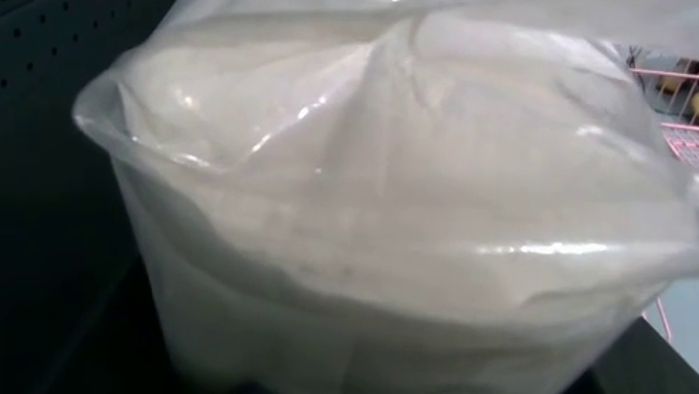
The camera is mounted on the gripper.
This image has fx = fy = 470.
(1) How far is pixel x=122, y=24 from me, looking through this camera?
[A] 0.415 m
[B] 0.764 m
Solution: A
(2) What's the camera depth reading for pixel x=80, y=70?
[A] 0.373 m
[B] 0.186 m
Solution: A
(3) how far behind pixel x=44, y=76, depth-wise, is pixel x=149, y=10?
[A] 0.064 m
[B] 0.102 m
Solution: B
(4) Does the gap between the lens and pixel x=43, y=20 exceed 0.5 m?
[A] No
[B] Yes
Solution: A
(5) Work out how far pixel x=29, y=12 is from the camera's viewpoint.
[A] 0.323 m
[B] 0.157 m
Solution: A
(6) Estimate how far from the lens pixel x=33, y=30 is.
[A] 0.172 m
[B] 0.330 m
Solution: B
